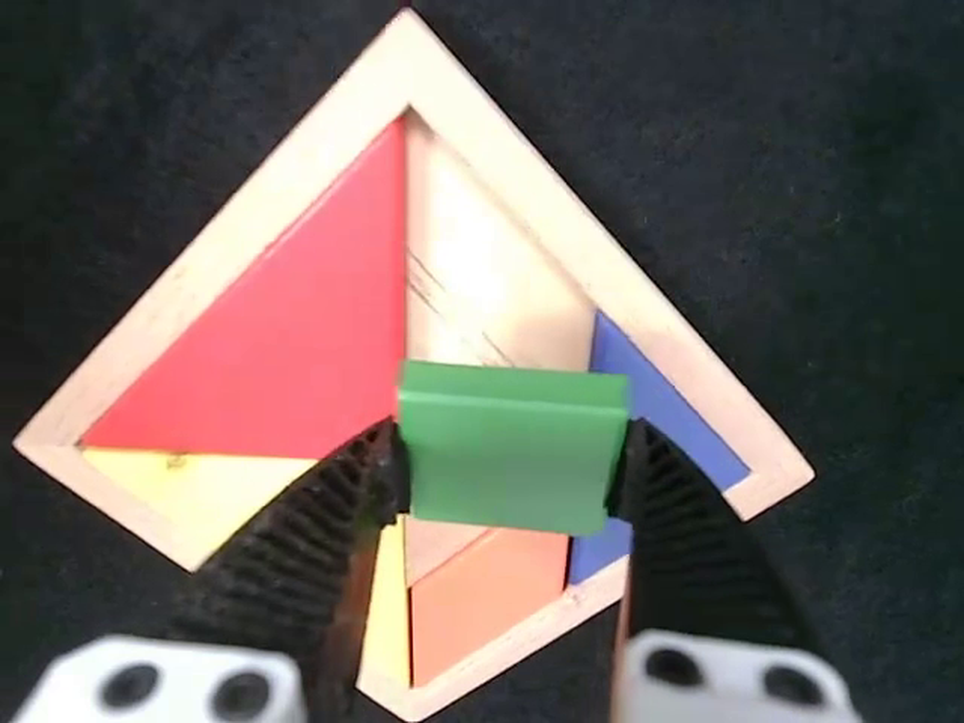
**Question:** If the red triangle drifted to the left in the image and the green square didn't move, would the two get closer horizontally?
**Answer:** no

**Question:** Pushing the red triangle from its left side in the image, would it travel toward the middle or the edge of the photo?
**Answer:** the middle

